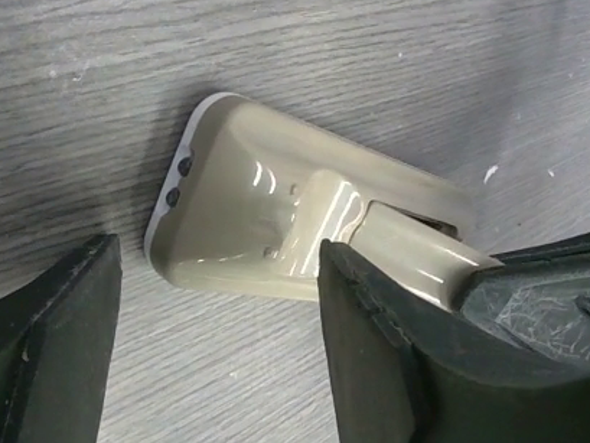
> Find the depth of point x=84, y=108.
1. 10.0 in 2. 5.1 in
2
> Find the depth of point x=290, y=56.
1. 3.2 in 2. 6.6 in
2
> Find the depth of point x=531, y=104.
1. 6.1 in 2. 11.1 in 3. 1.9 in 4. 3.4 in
2
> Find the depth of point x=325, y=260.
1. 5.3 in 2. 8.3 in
1
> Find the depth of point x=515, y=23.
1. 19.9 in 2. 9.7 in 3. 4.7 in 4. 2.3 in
2
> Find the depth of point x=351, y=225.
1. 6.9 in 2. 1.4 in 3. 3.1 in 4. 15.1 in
1
